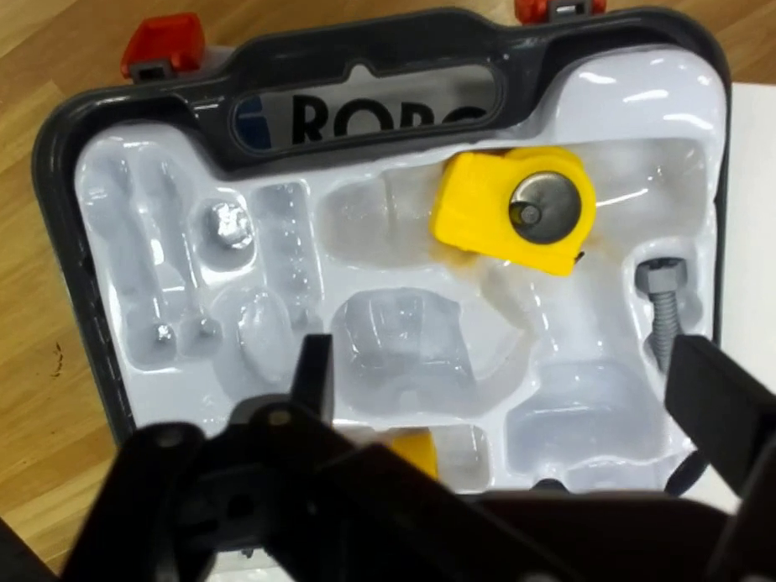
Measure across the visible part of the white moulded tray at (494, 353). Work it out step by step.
Physical span ≈ 26.5 cm
Opposite edges: (101, 287), (715, 266)
Span in the image = √((715 - 101)² + (287 - 266)²) = 614 px
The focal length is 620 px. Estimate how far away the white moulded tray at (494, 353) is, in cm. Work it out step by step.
Distance from the camera = focal length · physical span / span in the image = 620 · 26.5 / 614 = 26.8 cm
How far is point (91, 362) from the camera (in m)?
0.288
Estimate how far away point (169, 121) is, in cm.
25.8
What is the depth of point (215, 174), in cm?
25.7
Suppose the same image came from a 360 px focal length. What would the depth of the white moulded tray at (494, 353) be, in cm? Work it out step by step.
Distance from the camera = focal length · physical span / span in the image = 360 · 26.5 / 614 = 15.5 cm
